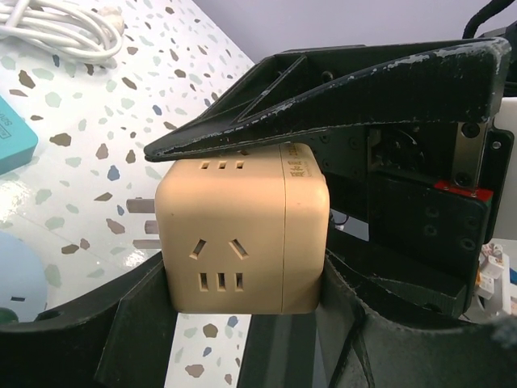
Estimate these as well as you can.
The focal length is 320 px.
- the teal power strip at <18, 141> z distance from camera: 25.3 cm.
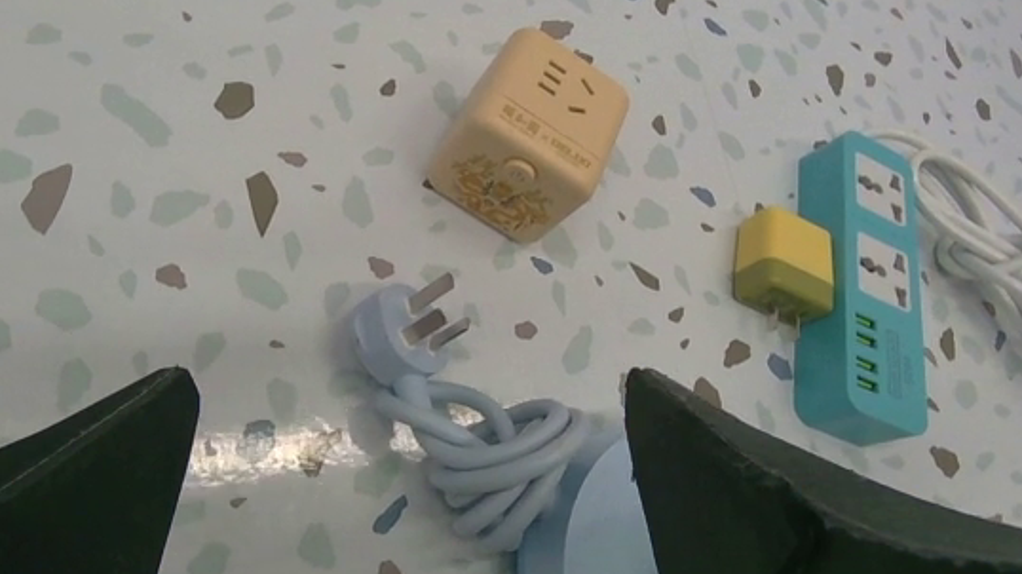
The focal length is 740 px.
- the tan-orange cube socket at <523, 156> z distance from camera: 27.3 cm.
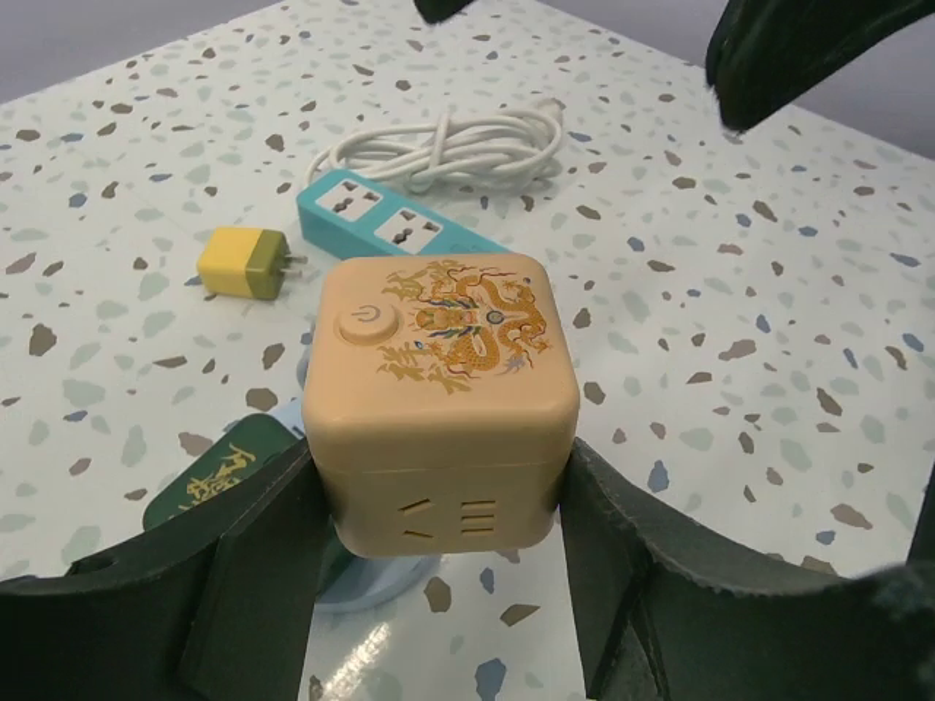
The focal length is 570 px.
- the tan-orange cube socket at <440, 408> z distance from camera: 11.0 cm.
